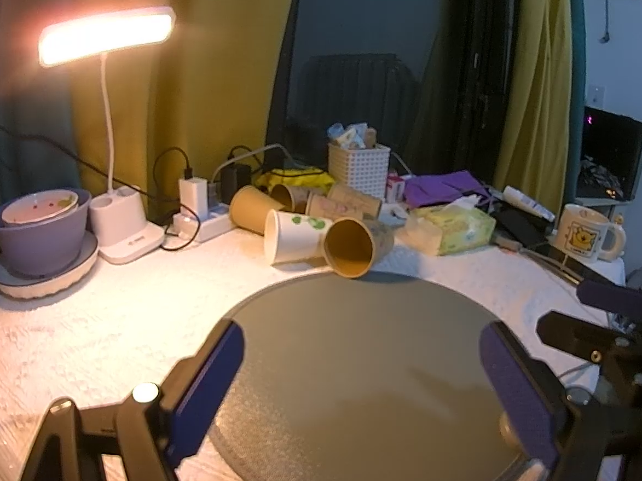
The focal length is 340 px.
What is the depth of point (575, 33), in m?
0.935
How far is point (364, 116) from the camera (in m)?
0.886
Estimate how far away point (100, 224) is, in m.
0.364
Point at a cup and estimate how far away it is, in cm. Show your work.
Pixel: (250, 205)
Edges: (242, 227), (263, 193)
Size in the image = √((263 − 242)² + (227 − 193)²) = 40 px
Real size ≈ 6.2 cm
Depth = focal length × real size ÷ size in the image = 340 × 6.2 ÷ 40 = 52.7 cm
